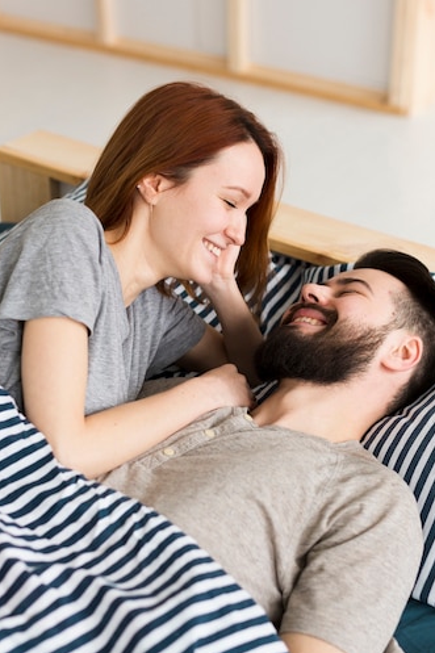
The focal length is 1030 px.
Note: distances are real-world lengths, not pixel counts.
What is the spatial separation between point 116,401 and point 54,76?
3.25 metres

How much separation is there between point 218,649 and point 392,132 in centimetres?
298

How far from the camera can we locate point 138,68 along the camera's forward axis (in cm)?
461

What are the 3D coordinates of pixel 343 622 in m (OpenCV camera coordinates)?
(0.16, 0.36, 1.27)

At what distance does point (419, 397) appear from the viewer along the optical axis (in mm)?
1716

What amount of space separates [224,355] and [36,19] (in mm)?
3580

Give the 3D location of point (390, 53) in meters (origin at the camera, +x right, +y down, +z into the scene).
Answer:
(0.66, -1.04, 3.96)

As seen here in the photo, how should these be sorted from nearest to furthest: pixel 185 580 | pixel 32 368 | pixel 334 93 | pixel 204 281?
pixel 185 580 < pixel 32 368 < pixel 204 281 < pixel 334 93

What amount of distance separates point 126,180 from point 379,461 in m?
0.60

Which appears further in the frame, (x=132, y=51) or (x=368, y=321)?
(x=132, y=51)

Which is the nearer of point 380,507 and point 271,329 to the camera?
point 380,507

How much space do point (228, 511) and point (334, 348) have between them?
351 millimetres

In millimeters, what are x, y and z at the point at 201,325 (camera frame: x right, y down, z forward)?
(-29, -2, 1874)

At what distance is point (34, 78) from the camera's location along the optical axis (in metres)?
4.57

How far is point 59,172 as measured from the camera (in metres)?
2.33

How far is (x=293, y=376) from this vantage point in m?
1.63

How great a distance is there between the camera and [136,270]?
169 centimetres

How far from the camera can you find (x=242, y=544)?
4.52 ft

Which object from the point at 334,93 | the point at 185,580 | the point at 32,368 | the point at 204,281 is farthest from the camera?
the point at 334,93

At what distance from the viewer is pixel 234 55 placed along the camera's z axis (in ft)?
14.3

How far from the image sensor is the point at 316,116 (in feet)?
13.3

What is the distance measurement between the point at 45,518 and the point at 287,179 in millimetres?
2287

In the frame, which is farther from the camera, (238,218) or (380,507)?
(238,218)
